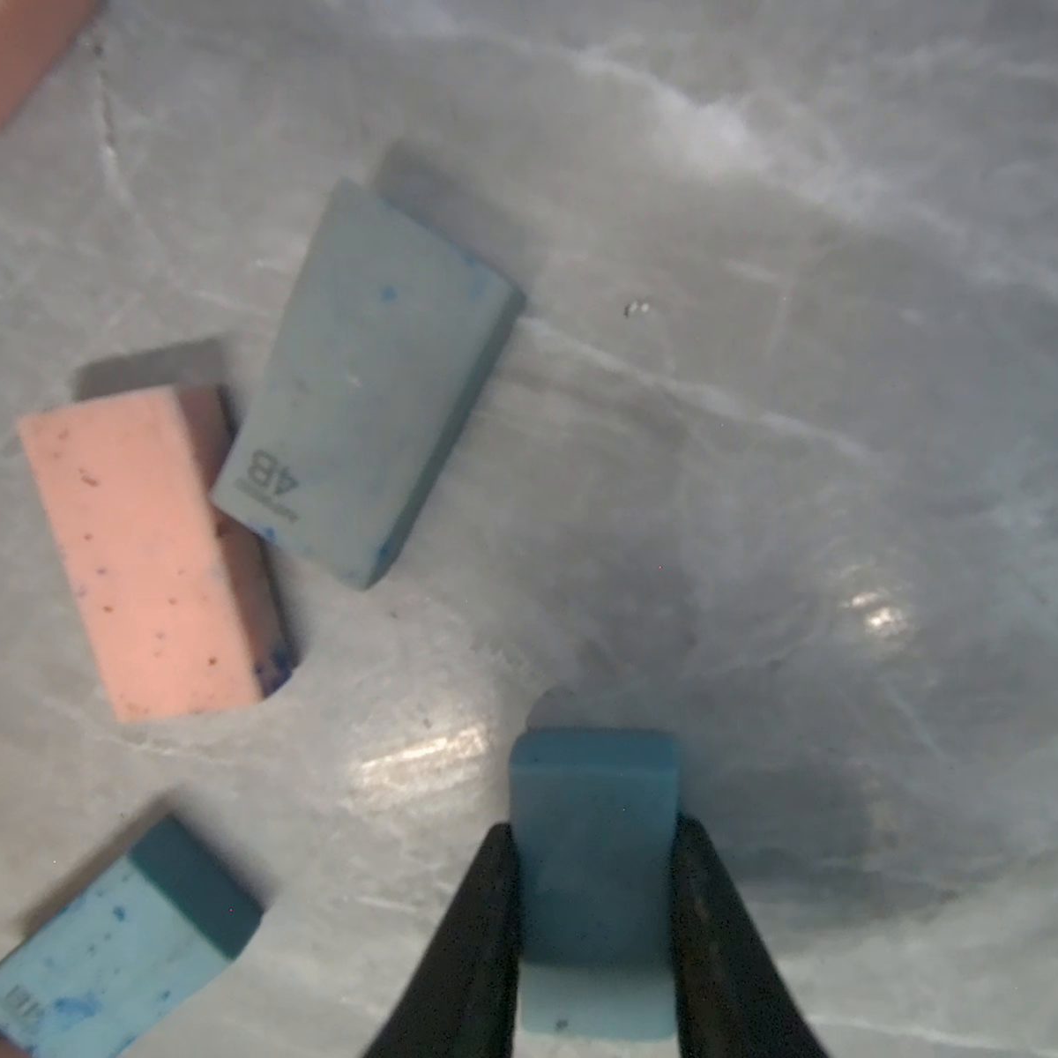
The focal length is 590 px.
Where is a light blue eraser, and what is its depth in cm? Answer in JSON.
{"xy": [160, 923], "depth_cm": 9.7}
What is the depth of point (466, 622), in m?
0.09
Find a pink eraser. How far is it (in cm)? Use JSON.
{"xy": [125, 457], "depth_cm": 8.2}
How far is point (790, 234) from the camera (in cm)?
7.9
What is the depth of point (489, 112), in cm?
7.9
